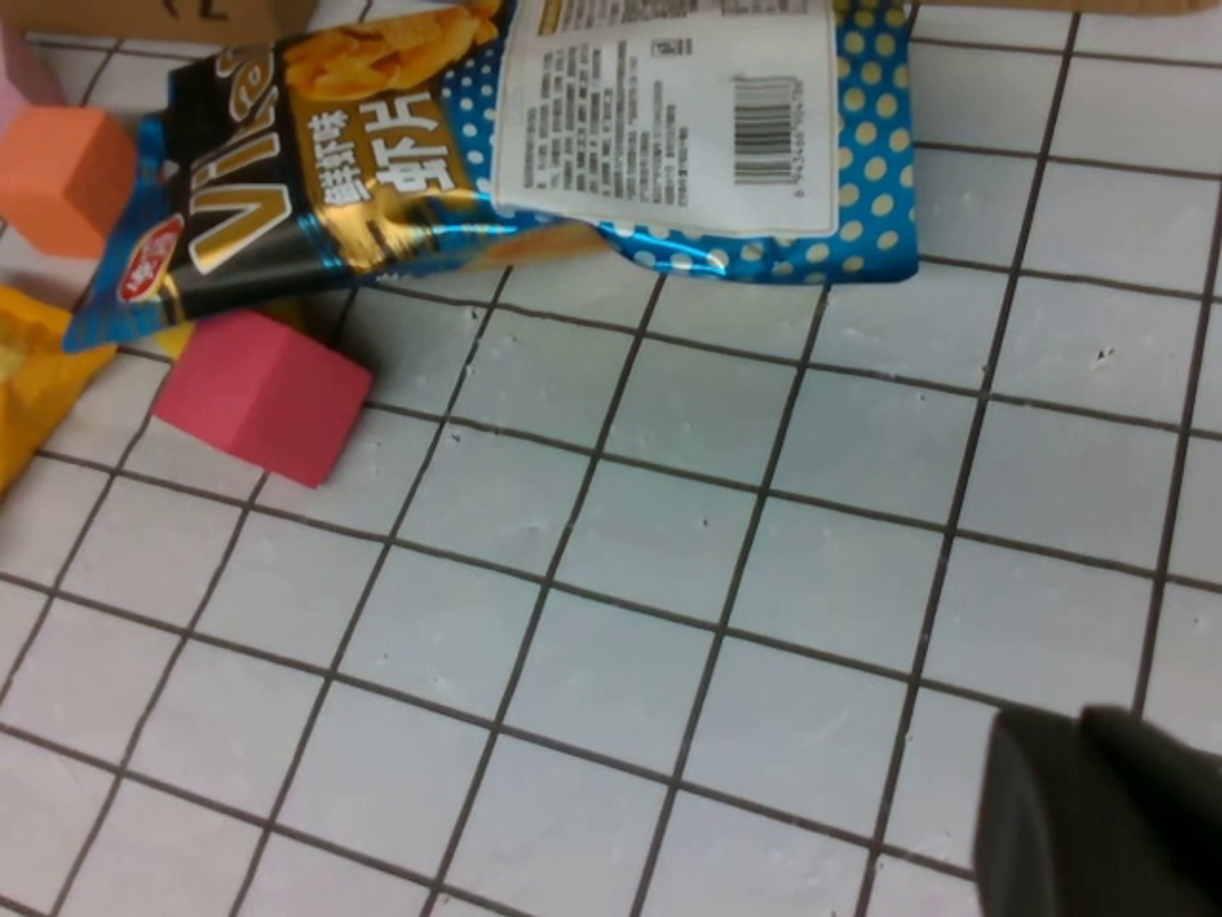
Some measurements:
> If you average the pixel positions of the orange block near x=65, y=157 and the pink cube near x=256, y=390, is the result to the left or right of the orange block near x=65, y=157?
Right.
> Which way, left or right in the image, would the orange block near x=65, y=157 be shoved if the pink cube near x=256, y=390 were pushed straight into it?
Left.
